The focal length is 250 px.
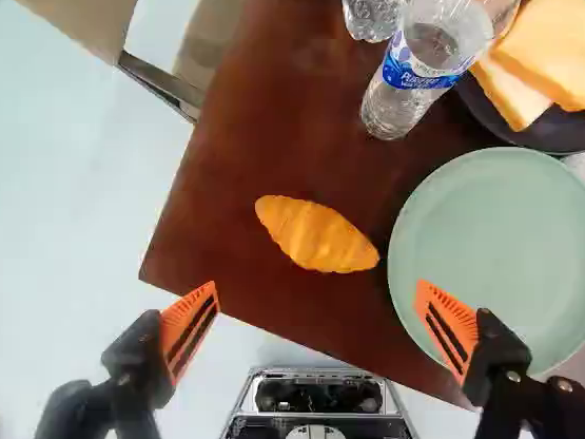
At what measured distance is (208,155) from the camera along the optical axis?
1.032ft

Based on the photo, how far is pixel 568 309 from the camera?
0.250 m

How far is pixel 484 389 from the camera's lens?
0.099 meters

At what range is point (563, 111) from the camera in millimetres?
267

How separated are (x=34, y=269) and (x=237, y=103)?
1389 mm

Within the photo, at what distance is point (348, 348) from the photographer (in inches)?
11.22

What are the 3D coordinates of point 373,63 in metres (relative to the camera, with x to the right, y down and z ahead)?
(0.096, -0.182, 0.299)

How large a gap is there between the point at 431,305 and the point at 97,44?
0.630 metres

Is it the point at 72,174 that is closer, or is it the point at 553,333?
the point at 553,333

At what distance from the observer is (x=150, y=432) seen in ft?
0.289

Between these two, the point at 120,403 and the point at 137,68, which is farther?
the point at 137,68

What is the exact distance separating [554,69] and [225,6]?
0.639m

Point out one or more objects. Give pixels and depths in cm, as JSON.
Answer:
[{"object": "empty green plate", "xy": [507, 251], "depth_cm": 26.8}]

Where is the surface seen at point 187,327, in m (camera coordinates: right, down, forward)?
(-0.058, 0.060, 0.142)

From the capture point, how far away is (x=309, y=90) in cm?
30.6

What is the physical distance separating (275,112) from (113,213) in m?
1.106

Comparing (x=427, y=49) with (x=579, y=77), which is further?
(x=579, y=77)

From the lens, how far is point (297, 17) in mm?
312
